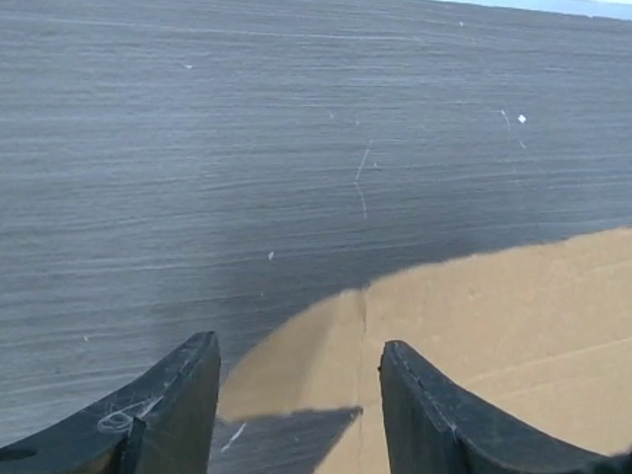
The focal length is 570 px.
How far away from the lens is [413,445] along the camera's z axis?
0.337ft

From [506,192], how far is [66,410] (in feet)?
1.207

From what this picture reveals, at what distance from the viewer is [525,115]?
503mm

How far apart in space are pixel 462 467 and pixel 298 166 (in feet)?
1.168

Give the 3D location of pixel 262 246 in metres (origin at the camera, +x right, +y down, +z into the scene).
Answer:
(-0.037, 0.007, 0.394)

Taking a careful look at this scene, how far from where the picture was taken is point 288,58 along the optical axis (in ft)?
1.429

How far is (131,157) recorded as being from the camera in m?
0.377

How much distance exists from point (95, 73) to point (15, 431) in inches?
9.12

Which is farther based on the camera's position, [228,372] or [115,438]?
[228,372]

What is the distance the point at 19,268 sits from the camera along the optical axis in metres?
0.338

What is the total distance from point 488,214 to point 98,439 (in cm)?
42.7

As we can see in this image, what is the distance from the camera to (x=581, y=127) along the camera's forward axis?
524mm

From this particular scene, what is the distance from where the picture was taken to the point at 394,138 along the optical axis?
452 millimetres

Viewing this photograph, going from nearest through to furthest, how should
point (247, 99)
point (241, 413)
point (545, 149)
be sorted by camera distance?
point (241, 413), point (247, 99), point (545, 149)

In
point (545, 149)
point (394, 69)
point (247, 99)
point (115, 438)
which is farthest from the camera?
point (545, 149)

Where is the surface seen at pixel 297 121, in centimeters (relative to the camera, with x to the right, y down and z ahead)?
(-1.4, -8.4, 42.6)

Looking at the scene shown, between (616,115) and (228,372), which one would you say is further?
(616,115)

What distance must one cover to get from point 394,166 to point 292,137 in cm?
8.3

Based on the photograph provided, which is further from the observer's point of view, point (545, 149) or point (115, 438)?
point (545, 149)

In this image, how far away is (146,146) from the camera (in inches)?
15.05

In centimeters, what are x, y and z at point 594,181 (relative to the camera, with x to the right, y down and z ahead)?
(24.8, -4.9, 51.4)

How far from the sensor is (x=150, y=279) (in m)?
0.363

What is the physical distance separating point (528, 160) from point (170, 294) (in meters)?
0.319
